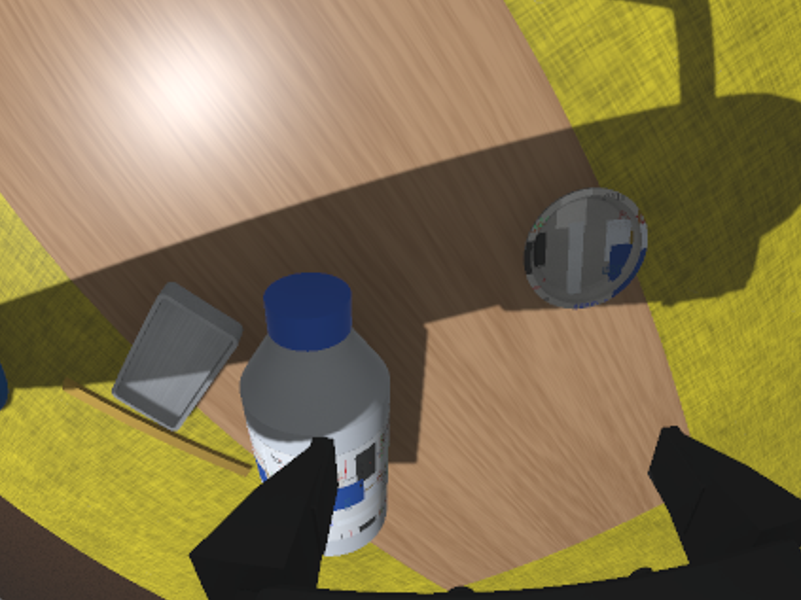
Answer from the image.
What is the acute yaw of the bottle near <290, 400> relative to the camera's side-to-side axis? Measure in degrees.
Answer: 88
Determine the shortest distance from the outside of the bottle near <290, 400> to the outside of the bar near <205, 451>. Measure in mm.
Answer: 25
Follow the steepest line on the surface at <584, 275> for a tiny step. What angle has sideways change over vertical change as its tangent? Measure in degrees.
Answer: 89
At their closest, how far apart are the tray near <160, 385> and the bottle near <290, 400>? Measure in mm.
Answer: 11
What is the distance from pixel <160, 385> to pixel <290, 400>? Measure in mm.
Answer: 103
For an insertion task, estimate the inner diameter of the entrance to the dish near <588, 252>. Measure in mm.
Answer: 48
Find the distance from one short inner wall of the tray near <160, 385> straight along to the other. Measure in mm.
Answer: 73
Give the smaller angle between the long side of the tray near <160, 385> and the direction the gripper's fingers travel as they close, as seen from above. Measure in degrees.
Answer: 51
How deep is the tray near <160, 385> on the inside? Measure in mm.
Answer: 8
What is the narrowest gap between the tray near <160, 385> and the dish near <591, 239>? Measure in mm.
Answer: 121
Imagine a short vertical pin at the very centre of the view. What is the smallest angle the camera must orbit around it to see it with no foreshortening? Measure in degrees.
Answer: 58
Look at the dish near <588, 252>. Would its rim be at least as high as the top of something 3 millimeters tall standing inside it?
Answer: Yes
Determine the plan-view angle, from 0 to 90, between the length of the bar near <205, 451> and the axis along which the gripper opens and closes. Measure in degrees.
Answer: 32
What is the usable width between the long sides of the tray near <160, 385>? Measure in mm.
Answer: 35
